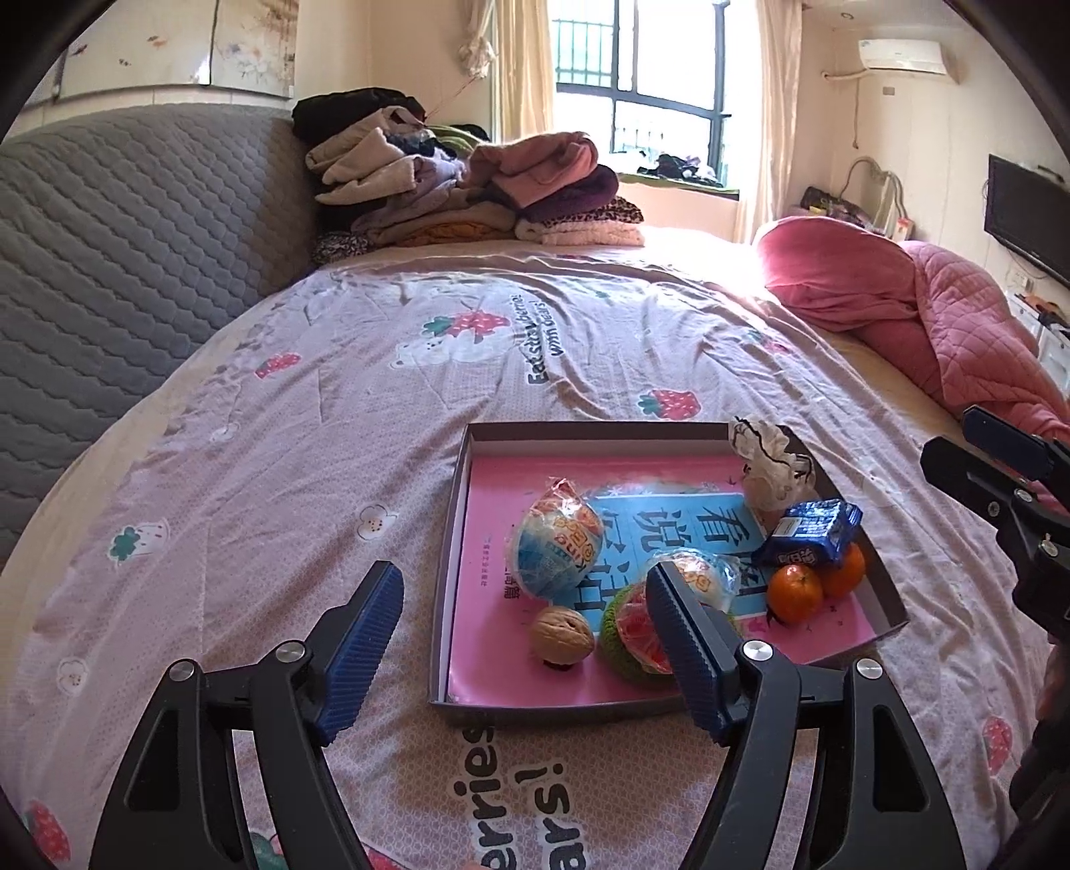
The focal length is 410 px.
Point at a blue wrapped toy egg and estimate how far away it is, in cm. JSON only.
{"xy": [554, 546], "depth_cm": 21.6}
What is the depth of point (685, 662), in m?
0.082
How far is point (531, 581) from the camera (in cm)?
21.0
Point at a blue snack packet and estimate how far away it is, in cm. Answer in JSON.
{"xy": [810, 536], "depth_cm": 21.9}
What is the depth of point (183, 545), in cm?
23.9
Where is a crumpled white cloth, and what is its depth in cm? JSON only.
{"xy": [770, 462], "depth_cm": 25.4}
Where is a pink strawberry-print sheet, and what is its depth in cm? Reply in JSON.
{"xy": [469, 375], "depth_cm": 43.9}
